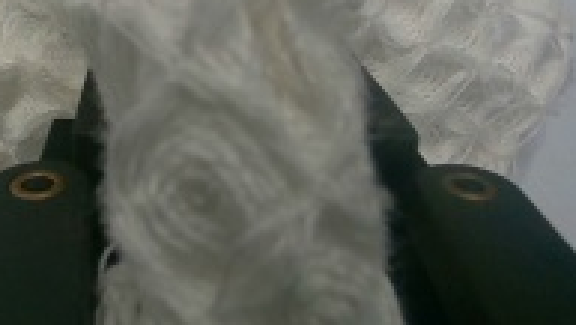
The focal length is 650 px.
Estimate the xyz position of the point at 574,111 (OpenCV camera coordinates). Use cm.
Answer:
(6.3, -1.2, 15.8)

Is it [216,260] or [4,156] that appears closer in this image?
[216,260]

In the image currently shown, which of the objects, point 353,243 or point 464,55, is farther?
point 464,55

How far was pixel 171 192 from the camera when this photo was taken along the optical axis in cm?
6.8

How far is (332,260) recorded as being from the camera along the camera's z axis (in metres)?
0.072

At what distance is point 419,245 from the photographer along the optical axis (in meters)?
0.076

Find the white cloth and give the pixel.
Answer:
(246, 81)

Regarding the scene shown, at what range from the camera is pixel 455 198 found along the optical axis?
8.1 cm

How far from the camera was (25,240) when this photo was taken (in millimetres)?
65

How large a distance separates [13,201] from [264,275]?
0.029 meters

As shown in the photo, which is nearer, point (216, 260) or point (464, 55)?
point (216, 260)

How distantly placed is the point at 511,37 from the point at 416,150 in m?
0.046

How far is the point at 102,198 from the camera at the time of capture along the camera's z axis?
0.074 m

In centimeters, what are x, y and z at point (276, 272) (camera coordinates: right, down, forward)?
(-0.2, 1.1, 6.9)

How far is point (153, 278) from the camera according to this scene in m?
0.069

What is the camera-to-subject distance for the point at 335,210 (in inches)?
2.85

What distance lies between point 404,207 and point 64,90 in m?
0.057
